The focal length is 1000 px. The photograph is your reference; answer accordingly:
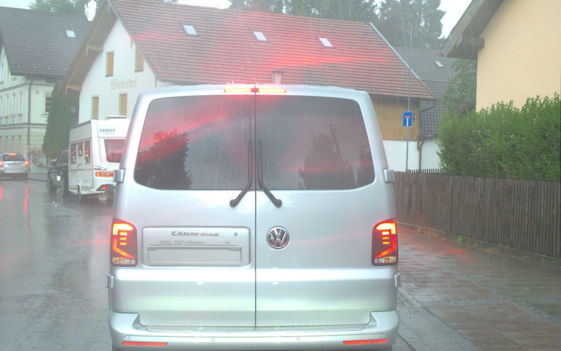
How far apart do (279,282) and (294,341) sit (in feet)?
1.15

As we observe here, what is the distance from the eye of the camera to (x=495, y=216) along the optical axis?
15.5 metres

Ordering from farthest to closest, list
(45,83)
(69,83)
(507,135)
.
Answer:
(45,83)
(69,83)
(507,135)

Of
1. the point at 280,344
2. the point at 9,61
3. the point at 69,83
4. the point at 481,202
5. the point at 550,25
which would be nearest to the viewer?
the point at 280,344

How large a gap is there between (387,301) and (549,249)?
26.5 ft

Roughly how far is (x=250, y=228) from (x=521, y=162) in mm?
9654

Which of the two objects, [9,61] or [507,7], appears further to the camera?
[9,61]

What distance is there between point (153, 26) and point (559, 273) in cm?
3884

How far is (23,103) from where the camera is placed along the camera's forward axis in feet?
243

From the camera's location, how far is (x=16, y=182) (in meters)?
52.5

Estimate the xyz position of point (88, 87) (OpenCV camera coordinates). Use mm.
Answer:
(-10669, -4748, 56318)

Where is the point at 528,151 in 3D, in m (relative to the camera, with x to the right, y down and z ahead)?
(3.64, -0.29, 14.60)

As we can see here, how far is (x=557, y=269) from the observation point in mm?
12816

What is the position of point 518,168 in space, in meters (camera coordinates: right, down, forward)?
(3.56, -0.04, 14.89)

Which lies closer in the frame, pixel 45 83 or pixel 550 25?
pixel 550 25

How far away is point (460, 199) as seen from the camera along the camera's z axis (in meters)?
17.1

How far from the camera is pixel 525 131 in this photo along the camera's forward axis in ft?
48.4

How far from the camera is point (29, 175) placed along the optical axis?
174ft

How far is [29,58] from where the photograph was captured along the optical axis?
2749 inches

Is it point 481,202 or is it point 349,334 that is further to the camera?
point 481,202

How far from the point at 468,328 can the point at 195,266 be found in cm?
164

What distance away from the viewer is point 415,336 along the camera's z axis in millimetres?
5929

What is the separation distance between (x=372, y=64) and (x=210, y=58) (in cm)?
935
